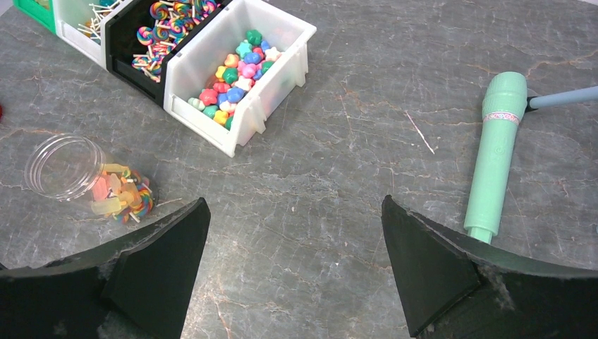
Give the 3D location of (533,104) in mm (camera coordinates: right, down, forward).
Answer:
(281, -78, 359)

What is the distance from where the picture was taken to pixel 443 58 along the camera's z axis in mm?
429

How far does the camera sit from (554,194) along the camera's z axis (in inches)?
13.62

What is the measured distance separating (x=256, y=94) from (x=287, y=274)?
0.659 ft

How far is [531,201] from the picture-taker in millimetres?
345

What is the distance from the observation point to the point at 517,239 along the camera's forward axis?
0.331 metres

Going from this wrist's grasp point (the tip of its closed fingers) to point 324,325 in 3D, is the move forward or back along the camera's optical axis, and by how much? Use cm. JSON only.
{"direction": "forward", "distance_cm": 16.4}

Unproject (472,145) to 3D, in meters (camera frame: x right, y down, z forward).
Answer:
(0.218, -0.031, 0.376)

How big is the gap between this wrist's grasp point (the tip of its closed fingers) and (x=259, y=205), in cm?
22.4

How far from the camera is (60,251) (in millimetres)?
365

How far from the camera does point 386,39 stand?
0.450m

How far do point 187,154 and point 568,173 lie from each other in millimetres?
465

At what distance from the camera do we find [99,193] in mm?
302

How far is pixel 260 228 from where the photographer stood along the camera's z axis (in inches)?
14.06

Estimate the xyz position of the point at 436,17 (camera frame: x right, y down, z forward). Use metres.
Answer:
(0.210, -0.232, 0.458)

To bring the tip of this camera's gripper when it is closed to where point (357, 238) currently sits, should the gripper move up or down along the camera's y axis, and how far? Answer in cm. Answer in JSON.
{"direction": "down", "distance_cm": 6.0}

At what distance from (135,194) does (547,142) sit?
0.493m

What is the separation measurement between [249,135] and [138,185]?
0.143 m

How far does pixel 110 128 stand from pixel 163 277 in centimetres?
40.7

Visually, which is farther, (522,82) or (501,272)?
(522,82)

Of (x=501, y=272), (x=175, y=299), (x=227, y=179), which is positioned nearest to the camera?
(x=501, y=272)

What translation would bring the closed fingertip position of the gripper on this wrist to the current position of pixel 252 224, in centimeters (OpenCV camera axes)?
(-5.1, 4.6, 21.0)

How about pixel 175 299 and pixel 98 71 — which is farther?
pixel 98 71

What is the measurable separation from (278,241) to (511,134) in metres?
0.290

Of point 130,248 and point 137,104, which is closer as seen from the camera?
point 130,248

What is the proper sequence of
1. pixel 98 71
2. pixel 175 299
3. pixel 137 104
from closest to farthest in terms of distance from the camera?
1. pixel 175 299
2. pixel 137 104
3. pixel 98 71

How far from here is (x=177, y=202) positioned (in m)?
0.377
